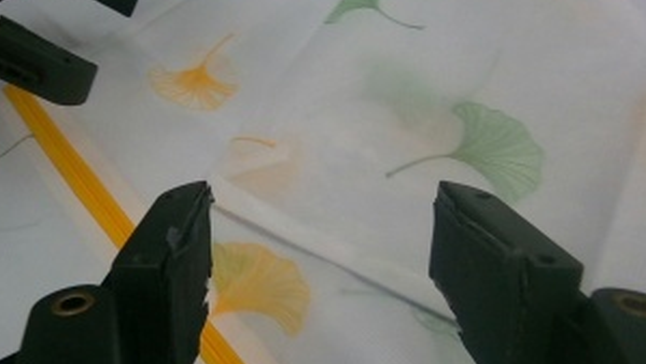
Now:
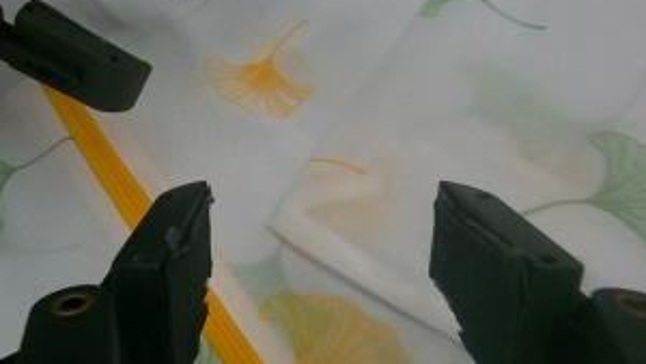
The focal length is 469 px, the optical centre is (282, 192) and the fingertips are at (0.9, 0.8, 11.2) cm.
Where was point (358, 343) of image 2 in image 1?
[266, 275]
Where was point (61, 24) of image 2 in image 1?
[24, 35]
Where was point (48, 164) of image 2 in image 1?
[12, 158]
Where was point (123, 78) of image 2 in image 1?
[76, 76]
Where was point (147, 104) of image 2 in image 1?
[98, 106]
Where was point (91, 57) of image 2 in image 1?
[49, 59]
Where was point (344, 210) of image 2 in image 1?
[258, 176]
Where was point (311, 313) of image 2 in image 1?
[230, 257]
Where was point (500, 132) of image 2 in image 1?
[385, 109]
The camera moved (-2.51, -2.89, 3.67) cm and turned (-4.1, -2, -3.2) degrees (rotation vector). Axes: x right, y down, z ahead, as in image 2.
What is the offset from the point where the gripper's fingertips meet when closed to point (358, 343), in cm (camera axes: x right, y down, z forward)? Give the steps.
In image 1: (266, 275)
Lens distortion: small
Without the rotation = (266, 275) rotated by (4.1, 2, 3.2) degrees = (279, 240)
Shift in y = 240 − 343 = -103 px
Pixels from centre = 240 − 192 = 48 px
Depth = (focal length × move down − pixels from centre × move ahead) ÷ shift = (469 × (-2.89) − 48 × 3.67) ÷ (-103) = (-1355.41 − 176.16) ÷ (-103) = -1531.57 ÷ (-103) = 14.9 cm
Right of the camera = (x − centre x) × depth ÷ focal length = (358 − 282) × 14.9 ÷ 469 = 2.4 cm
Down from the camera = (y − centre y) × depth ÷ focal length = (343 − 192) × 14.9 ÷ 469 = 4.8 cm
From the fingertips = (right, down, depth) − fingertips = (2.4, 4.8, 14.9) − (0.9, 0.8, 11.2) = (1.5, 4.0, 3.7) cm
If I closed now, would that point be between the fingertips? no
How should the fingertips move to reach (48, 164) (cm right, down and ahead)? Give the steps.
In image 1: (12, 158)
Lens distortion: small
Without the rotation = (12, 158) rotated by (4.1, 2, 3.2) degrees = (34, 111)
Shift in y = 111 − 164 = -53 px
Pixels from centre = 111 − 192 = -81 px
Depth = (focal length × move down − pixels from centre × move ahead) ÷ shift = (469 × (-2.89) − (-81) × 3.67) ÷ (-53) = (-1355.41 − (-297.27)) ÷ (-53) = -1058.14 ÷ (-53) = 20.0 cm
Right of the camera = (x − centre x) × depth ÷ focal length = (48 − 282) × 20.0 ÷ 469 = -10.0 cm
Down from the camera = (y − centre y) × depth ÷ focal length = (164 − 192) × 20.0 ÷ 469 = -1.2 cm
From the fingertips = (right, down, depth) − fingertips = (-10.0, -1.2, 20.0) − (0.9, 0.8, 11.2) = (-10.9, -2.0, 8.8) cm
If I closed now, would that point be between the fingertips? no
